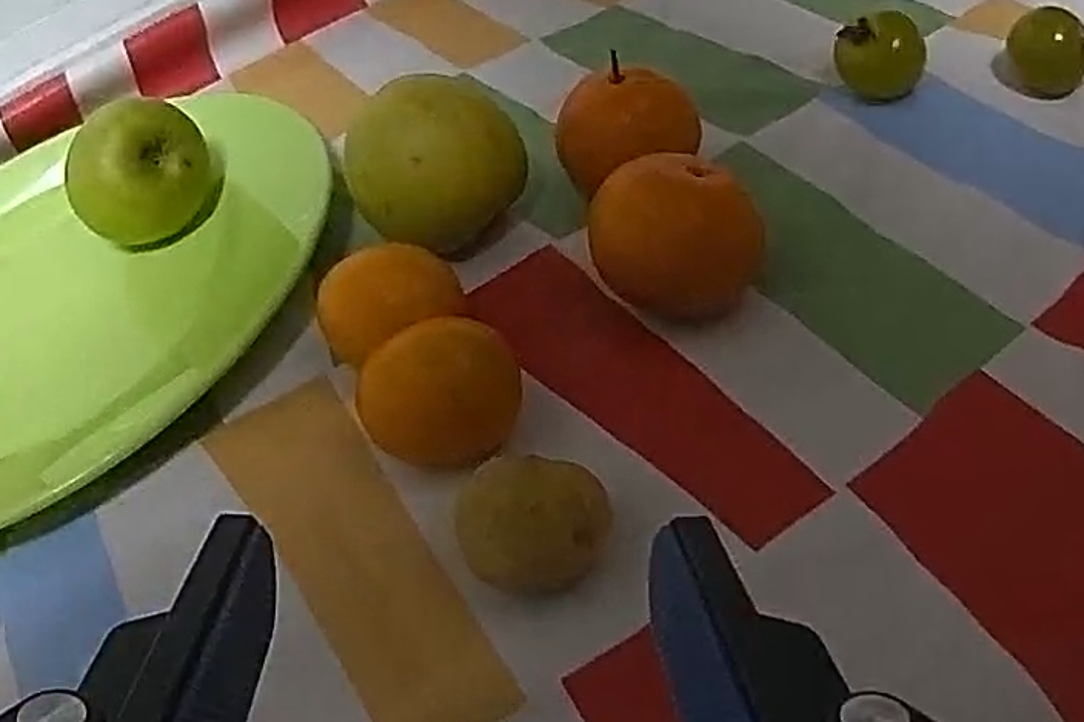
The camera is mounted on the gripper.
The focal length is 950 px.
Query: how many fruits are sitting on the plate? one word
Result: One
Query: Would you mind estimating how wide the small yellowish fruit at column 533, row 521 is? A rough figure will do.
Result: 30 millimeters
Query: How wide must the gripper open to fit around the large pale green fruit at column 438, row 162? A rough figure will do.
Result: 49 millimeters
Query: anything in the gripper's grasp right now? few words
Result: No, it's empty
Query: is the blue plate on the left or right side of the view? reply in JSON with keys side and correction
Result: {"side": "left", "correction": "the plate is green, not blue"}
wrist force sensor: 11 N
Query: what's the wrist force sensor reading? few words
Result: 11 N
